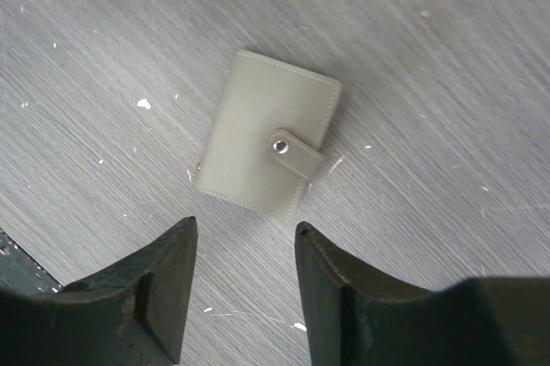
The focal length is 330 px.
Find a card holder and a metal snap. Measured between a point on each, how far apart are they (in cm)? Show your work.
Card holder: pixel (258, 167), depth ≈ 23.5 cm
Metal snap: pixel (280, 146), depth ≈ 22.6 cm
Difference in the image plane ≈ 2.0 cm
Depth difference = 23.5 - 22.6 = 0.9 cm
Total distance = √(difference in the image plane² + depth difference²) = √(2.0² + 0.9²) = 2.2 cm
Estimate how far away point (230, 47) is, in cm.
23.4
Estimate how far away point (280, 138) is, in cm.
22.5
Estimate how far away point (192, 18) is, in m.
0.23
